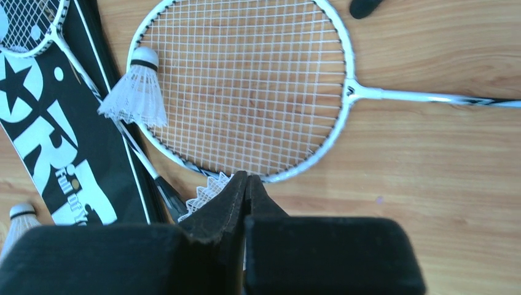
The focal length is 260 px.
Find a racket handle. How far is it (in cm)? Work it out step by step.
Location: (171, 196)
Edges: (161, 176), (180, 215)
Size in the image = √((180 - 161)² + (215 - 176)²) = 43 px
Actual size ≈ 4.8 cm
Distance = focal length × actual size / size in the image = 260 × 4.8 / 43 = 29.0 cm
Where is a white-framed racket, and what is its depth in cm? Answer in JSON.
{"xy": [261, 88], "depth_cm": 25.3}
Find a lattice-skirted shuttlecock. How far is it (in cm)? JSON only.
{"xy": [22, 213], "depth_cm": 36.5}
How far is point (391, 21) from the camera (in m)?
0.21
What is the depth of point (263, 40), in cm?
24.7
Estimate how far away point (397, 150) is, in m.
0.22
